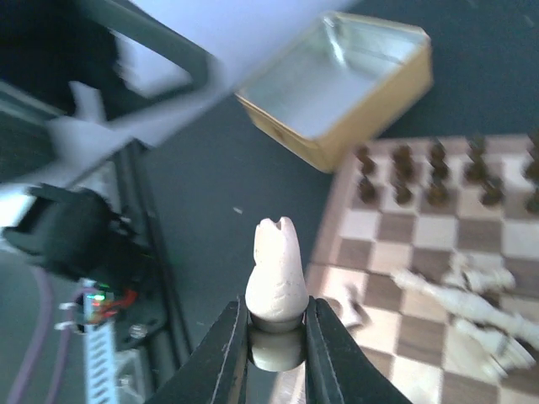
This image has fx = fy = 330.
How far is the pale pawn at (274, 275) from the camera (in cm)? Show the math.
True size ≈ 1.3 cm
Edge pixels: (248, 280), (301, 270)
Size in the image = √((301 − 248)² + (280 − 270)²) = 54 px
Depth = focal length × true size ÷ size in the image = 330 × 1.3 ÷ 54 = 7.9 cm
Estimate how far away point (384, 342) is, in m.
0.239
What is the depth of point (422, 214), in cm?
27.9
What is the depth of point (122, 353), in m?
0.365
